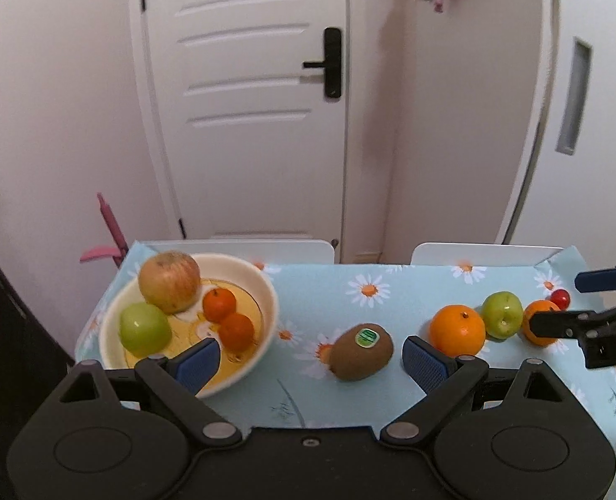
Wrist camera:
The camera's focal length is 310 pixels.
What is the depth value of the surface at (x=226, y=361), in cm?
28.7cm
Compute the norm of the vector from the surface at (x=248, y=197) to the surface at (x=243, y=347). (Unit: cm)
111.3cm
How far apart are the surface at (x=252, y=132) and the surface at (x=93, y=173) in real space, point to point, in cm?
62.3cm
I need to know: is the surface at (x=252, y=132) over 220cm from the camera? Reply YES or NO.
NO
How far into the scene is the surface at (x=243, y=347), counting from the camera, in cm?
28.5cm
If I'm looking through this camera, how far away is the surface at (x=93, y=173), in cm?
82.1cm
